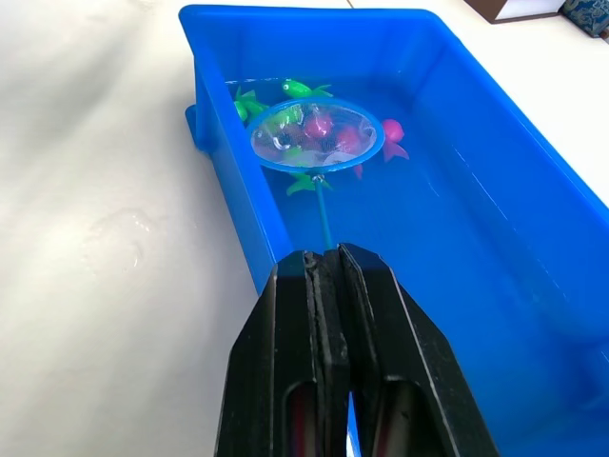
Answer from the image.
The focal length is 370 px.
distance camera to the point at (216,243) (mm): 212
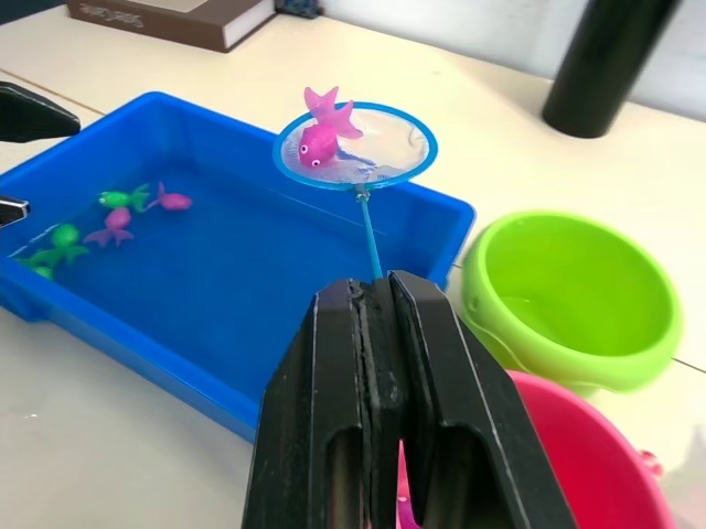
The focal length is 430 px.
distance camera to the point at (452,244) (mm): 277
